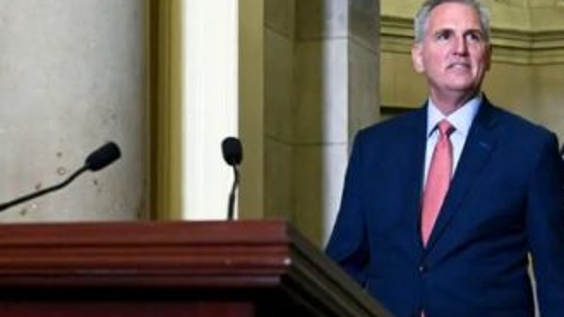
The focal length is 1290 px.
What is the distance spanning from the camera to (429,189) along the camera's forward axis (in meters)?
2.88

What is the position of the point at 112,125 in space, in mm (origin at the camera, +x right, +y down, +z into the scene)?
(-471, -90, 3667)

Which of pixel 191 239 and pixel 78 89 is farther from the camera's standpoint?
pixel 78 89

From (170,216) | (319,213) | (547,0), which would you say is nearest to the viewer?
(170,216)

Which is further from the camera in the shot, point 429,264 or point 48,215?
point 48,215

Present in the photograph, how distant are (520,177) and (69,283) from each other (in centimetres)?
157

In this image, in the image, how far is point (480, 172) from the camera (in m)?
2.78

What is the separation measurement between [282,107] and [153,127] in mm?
830

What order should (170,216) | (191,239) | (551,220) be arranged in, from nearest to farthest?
(191,239)
(551,220)
(170,216)

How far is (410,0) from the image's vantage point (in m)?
8.14

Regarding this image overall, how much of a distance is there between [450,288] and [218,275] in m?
1.47

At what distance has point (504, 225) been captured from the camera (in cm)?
276

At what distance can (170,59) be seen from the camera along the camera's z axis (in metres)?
4.36

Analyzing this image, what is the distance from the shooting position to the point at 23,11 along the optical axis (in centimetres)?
366

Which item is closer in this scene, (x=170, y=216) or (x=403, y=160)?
(x=403, y=160)

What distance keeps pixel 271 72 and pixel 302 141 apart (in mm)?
368

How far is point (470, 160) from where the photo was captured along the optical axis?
2.79 meters

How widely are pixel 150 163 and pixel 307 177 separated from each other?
48.2 inches

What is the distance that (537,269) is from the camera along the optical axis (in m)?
2.80

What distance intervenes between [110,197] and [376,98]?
1.99m

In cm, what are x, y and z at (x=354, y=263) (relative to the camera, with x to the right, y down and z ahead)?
(17, 24, 296)

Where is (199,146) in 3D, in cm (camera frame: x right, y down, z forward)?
(-27, -4, 431)

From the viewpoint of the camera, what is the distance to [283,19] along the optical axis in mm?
5069
